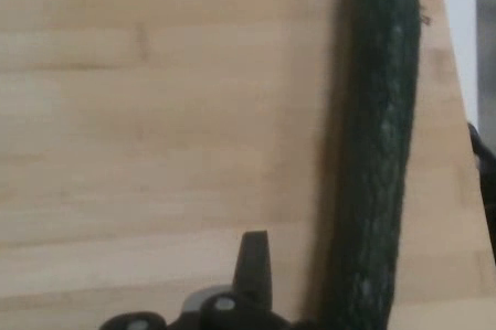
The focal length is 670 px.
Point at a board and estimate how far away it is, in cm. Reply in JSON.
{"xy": [135, 88], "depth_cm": 36.4}
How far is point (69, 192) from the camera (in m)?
0.343
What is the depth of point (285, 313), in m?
0.337
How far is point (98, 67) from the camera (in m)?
0.365
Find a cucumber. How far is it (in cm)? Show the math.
Pixel: (384, 123)
Edge pixels: (342, 134), (409, 141)
Apparent span = √((409 − 342)² + (141 − 134)²) = 67 px
Real span ≈ 3.5 cm
Depth = focal length × real span / apparent span = 670 × 3.5 / 67 = 35.0 cm
